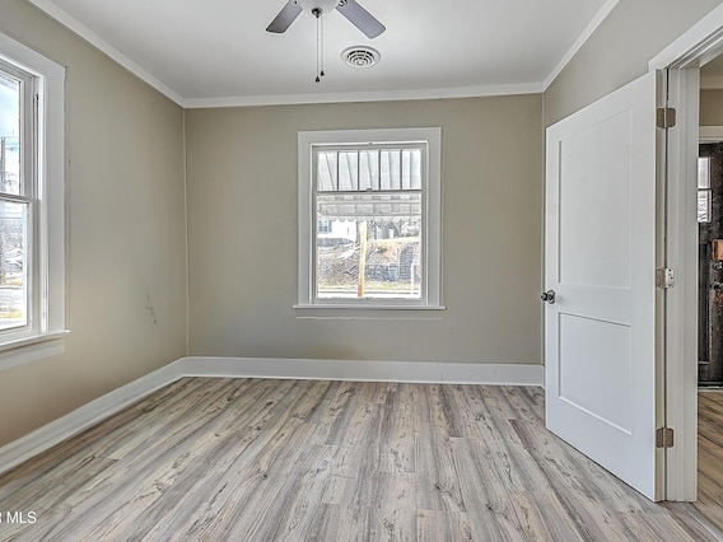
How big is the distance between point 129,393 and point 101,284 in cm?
89

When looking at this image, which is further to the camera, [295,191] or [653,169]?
[295,191]

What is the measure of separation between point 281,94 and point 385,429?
300 cm

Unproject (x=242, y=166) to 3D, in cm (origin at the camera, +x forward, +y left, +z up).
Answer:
(380, 111, 99)

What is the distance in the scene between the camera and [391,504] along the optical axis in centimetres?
183

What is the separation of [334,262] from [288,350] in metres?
0.93

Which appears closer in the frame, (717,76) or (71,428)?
(71,428)

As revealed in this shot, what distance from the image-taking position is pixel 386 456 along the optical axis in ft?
7.46

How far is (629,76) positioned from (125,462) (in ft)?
11.3

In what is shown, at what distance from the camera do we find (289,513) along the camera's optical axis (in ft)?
5.83

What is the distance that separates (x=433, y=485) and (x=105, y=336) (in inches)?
97.5

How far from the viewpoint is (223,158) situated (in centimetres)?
382

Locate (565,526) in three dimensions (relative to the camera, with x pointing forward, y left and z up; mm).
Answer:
(1654, -870, -1084)

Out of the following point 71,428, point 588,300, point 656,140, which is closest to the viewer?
point 656,140

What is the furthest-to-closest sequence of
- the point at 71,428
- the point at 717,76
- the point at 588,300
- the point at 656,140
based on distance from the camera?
1. the point at 717,76
2. the point at 71,428
3. the point at 588,300
4. the point at 656,140

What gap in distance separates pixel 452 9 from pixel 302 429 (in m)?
2.82

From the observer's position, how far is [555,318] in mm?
2515

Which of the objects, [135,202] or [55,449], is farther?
[135,202]

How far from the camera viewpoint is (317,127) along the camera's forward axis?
3.70 metres

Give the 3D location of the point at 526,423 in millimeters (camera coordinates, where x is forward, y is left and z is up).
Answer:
(2698, -1141, -1049)

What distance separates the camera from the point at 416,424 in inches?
106

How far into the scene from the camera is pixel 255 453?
7.66 ft

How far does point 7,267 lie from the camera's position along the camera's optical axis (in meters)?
2.31
